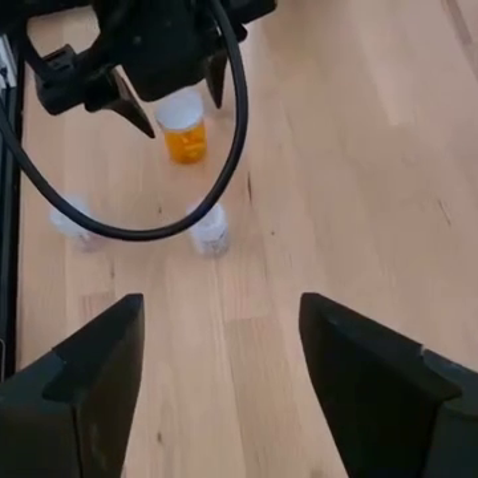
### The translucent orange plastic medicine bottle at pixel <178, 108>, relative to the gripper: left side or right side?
Left.

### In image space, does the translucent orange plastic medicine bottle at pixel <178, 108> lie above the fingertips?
Yes.

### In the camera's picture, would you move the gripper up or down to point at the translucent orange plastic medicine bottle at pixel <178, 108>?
Up.

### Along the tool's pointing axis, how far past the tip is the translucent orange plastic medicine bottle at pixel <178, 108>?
Approximately 0.294 metres.

